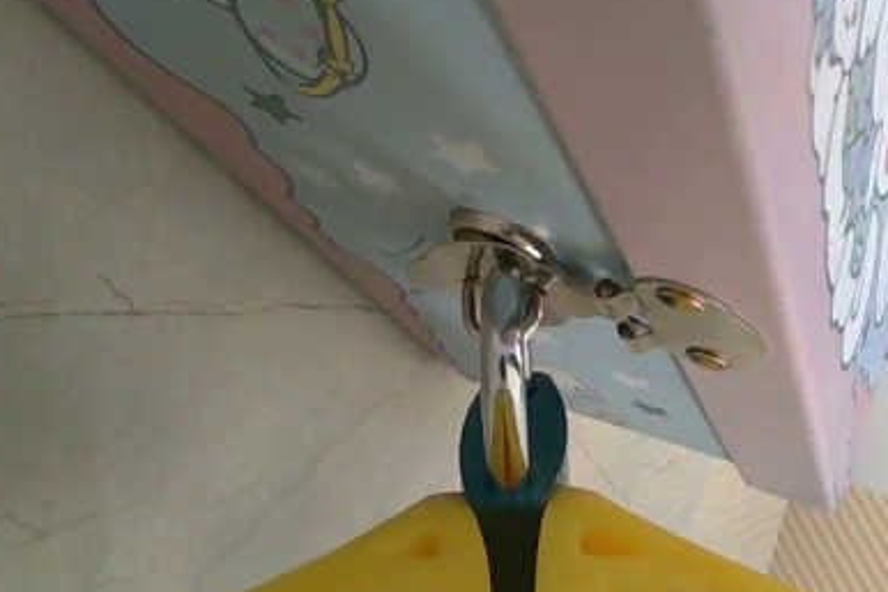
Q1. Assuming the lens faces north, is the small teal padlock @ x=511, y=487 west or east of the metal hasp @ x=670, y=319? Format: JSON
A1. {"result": "west"}

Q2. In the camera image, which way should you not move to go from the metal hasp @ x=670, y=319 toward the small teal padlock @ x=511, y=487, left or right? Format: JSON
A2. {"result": "right"}

